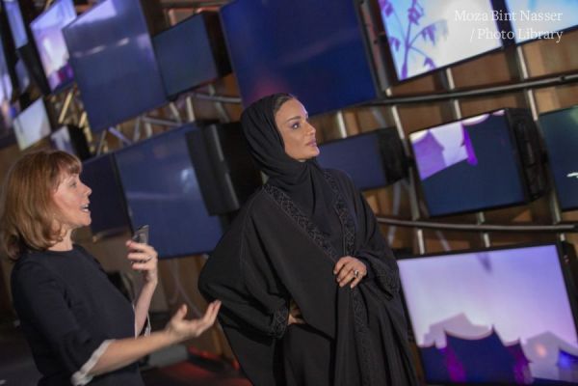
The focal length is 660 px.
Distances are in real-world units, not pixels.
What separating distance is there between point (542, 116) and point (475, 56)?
1.07ft

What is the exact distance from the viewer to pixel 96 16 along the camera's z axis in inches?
171

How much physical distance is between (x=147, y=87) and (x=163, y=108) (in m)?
0.75

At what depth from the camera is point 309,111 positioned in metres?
2.99

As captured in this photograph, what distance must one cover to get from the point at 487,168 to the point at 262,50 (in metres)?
1.32

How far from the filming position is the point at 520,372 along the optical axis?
245 cm

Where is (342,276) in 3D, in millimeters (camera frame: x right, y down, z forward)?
(151, 235, 1864)

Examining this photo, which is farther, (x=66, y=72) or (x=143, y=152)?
(x=66, y=72)

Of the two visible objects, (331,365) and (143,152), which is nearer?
(331,365)

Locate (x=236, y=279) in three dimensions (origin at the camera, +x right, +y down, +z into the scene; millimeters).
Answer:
(-158, 259, 1992)

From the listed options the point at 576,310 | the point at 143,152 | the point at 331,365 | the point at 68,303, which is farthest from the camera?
the point at 143,152

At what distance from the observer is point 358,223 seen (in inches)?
79.6

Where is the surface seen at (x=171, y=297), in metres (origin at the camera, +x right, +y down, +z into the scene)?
(-0.96, 0.86, 5.43)

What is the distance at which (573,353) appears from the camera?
2271mm

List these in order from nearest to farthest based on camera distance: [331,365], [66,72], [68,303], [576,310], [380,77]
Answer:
[68,303], [331,365], [576,310], [380,77], [66,72]

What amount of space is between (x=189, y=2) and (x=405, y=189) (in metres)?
1.89

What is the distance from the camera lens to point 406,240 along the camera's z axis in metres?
3.10

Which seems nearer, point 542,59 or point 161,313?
point 542,59

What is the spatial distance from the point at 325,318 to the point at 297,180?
41cm

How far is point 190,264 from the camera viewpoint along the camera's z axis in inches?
199

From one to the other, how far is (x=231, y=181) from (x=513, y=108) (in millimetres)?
1574

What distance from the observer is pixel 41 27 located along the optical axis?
209 inches

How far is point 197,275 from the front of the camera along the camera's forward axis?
16.2 ft
